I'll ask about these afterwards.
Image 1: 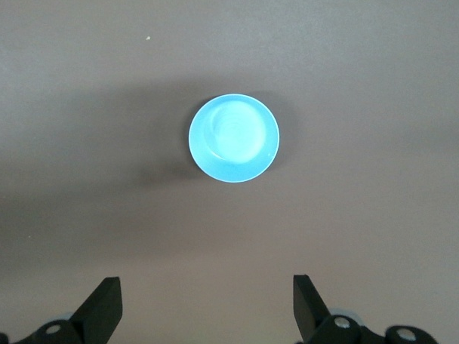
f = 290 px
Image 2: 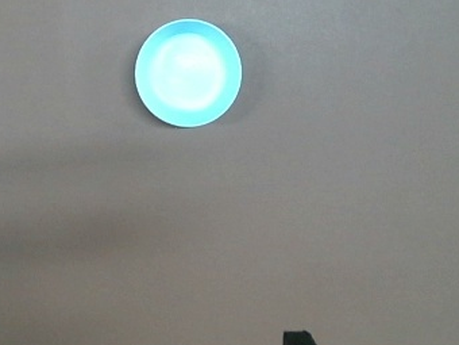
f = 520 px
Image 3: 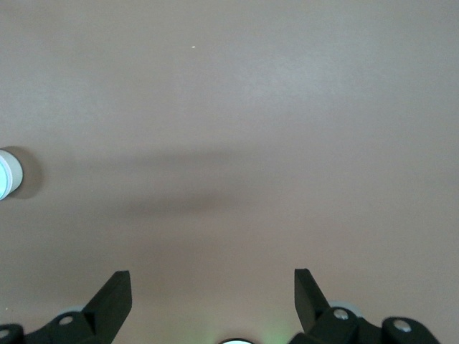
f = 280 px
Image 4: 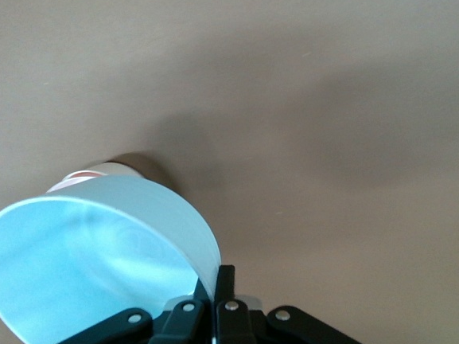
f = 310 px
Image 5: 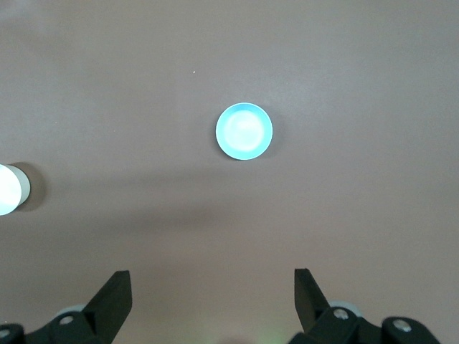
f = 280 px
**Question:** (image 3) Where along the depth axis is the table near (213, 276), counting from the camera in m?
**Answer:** 0.661m.

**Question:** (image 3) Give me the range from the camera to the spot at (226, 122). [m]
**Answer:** 0.579m.

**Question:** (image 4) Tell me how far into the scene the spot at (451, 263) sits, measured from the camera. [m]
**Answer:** 0.338m.

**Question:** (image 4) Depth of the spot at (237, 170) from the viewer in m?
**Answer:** 0.356m.

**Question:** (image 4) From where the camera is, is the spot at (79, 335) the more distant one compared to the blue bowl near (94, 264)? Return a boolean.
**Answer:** False

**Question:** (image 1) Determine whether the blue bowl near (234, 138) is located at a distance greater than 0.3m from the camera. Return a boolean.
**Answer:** True

